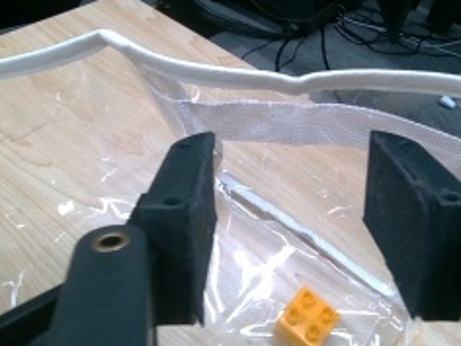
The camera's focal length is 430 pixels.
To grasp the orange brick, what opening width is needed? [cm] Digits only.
3.1
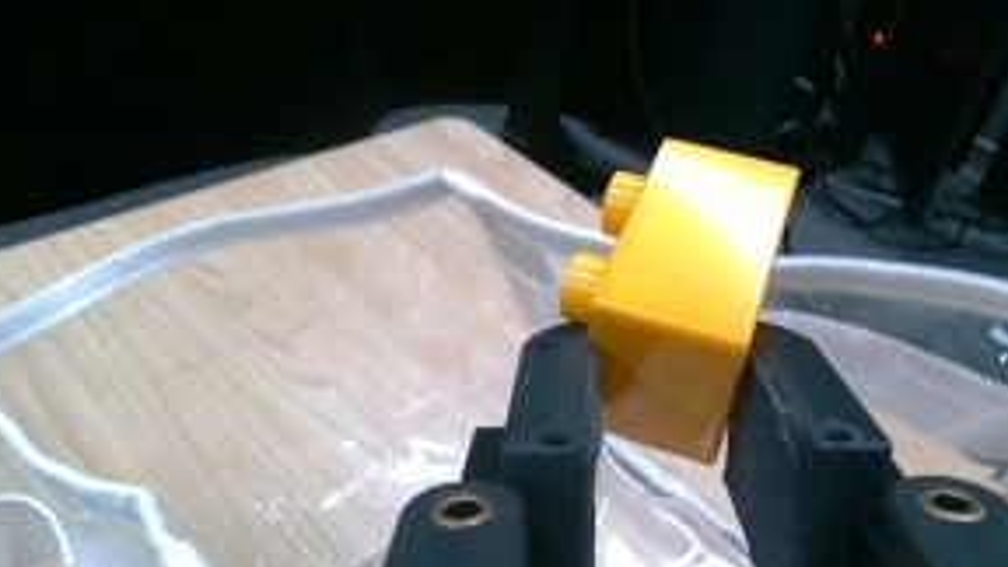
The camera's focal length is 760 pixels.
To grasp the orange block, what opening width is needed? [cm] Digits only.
2.8
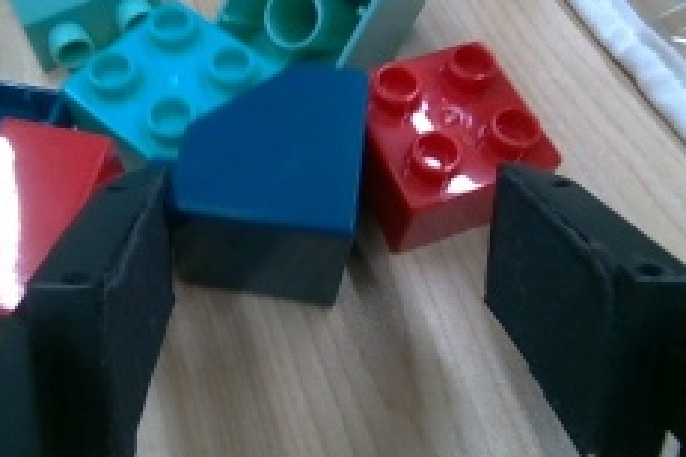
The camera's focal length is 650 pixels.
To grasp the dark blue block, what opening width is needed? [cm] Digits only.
2.7
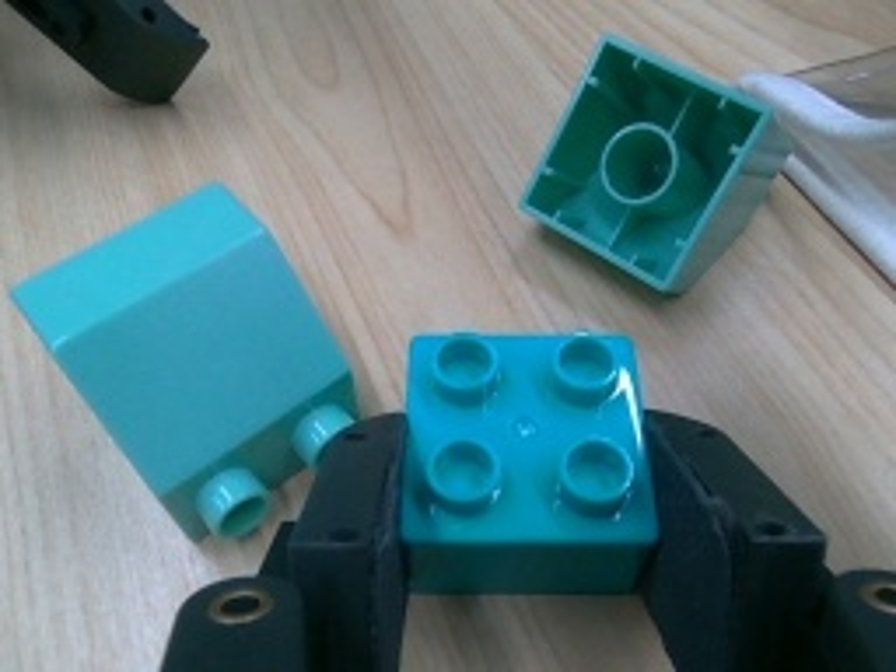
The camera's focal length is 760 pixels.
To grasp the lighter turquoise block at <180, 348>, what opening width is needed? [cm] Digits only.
3.1
